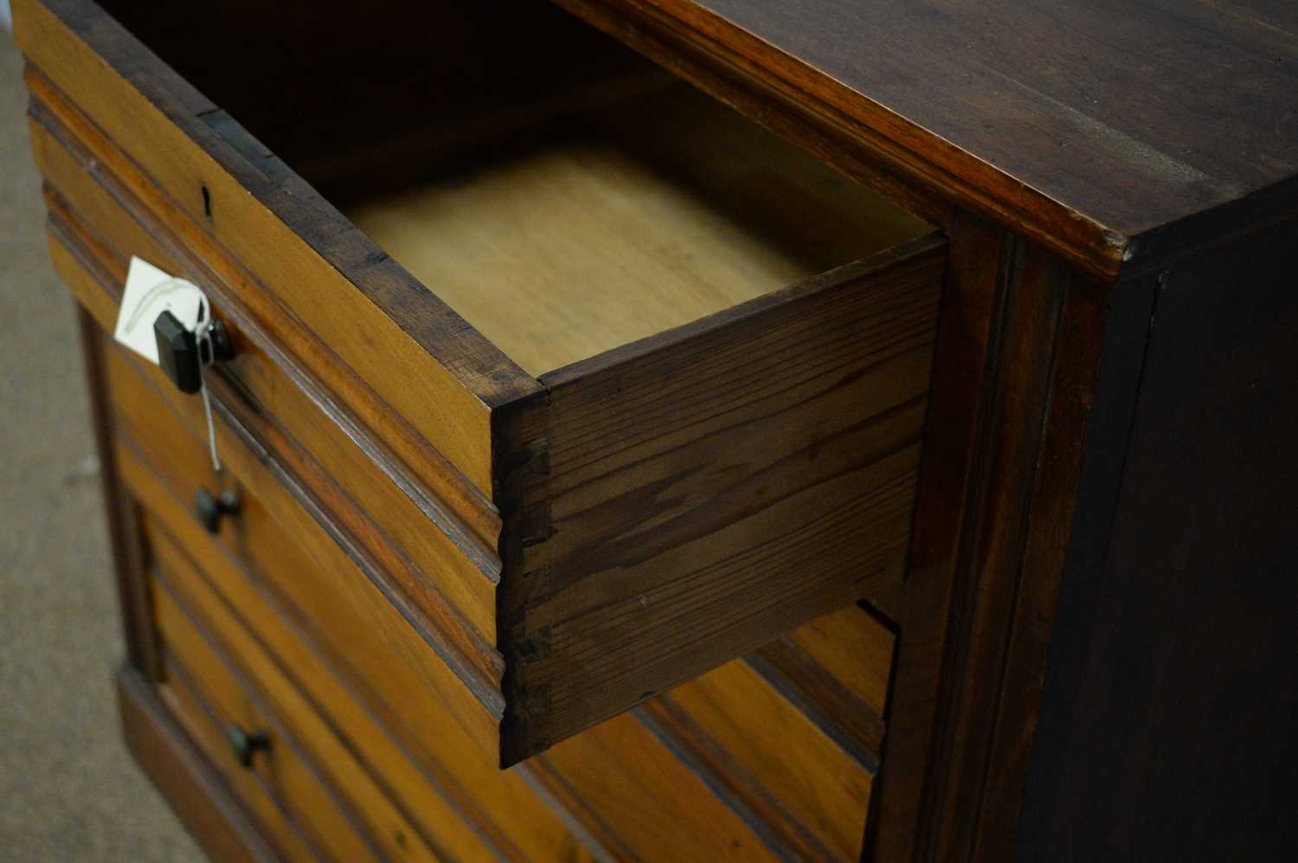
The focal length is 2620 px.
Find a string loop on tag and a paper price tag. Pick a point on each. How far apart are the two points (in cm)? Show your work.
String loop on tag: pixel (202, 373), depth ≈ 138.3 cm
Paper price tag: pixel (153, 304), depth ≈ 136.9 cm
Offset across the image ≈ 4.3 cm
Depth offset = 138.3 - 136.9 = 1.4 cm
Total distance = √(offset across the image² + depth offset²) = √(4.3² + 1.4²) = 4.5 cm
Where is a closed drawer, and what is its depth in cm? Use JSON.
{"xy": [324, 640], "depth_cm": 161.3}
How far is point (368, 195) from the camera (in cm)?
150.7
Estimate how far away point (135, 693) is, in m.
1.980
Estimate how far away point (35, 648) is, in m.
2.151
